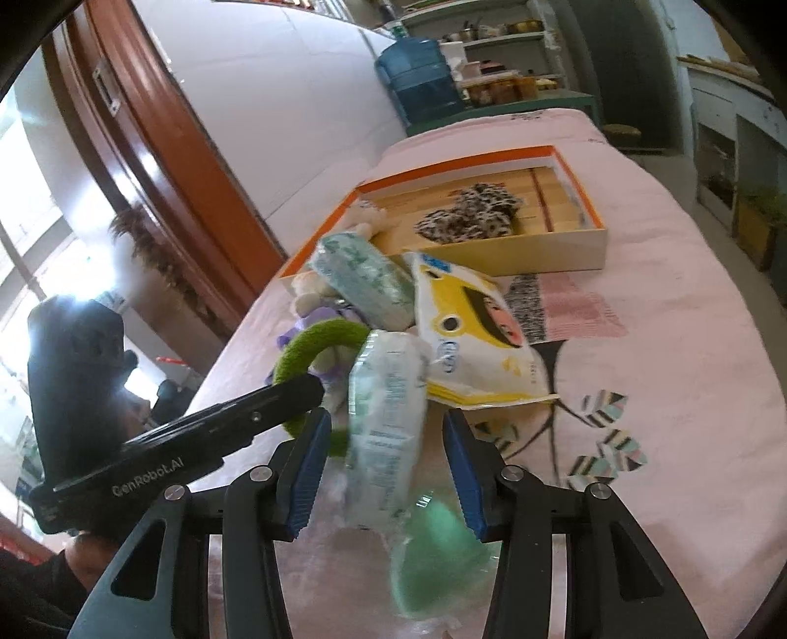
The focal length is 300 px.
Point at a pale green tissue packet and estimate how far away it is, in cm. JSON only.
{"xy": [389, 408], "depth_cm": 10.5}
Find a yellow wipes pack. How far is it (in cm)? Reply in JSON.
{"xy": [472, 334], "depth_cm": 14.1}
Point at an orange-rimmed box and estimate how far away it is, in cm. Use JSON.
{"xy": [566, 246], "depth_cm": 17.7}
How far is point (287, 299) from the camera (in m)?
0.33
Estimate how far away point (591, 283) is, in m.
0.18
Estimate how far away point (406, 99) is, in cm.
98.6
